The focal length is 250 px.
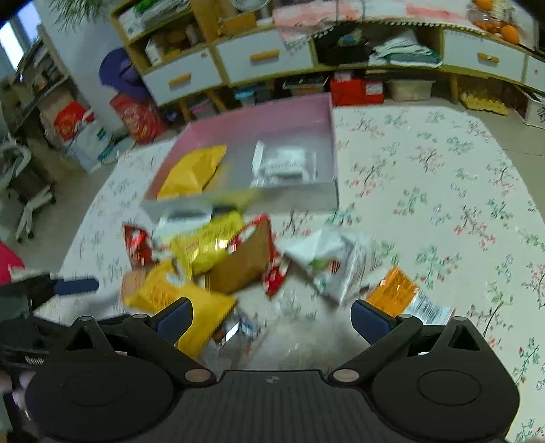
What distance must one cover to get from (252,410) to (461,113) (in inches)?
19.88

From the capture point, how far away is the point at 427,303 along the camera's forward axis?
17.5 cm

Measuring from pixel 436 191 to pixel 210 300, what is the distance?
26.9cm

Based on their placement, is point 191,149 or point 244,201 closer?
point 244,201

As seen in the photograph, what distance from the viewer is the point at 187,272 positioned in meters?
0.237

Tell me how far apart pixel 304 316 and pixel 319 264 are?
0.052 meters

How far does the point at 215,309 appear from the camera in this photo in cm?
20.8

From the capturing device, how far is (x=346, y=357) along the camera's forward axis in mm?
182

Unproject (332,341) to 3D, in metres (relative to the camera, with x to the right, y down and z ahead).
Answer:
(0.048, 0.083, 0.193)

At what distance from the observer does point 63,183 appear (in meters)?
1.528

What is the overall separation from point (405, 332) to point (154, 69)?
1269 mm

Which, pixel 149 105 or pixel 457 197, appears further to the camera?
pixel 149 105

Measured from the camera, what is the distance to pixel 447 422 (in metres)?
0.032

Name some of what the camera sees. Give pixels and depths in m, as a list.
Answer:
- silvery wrapper (238, 327): 0.201 m
- large yellow bag (207, 312): 0.204 m
- orange packet (395, 290): 0.192 m
- table (443, 170): 0.261 m
- crumpled white bag (330, 262): 0.193 m

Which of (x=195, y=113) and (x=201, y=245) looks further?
(x=195, y=113)

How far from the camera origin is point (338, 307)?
0.208 meters

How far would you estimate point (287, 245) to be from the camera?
0.638ft

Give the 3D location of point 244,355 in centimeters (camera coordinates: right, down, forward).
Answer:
(-2.4, 9.4, 19.2)
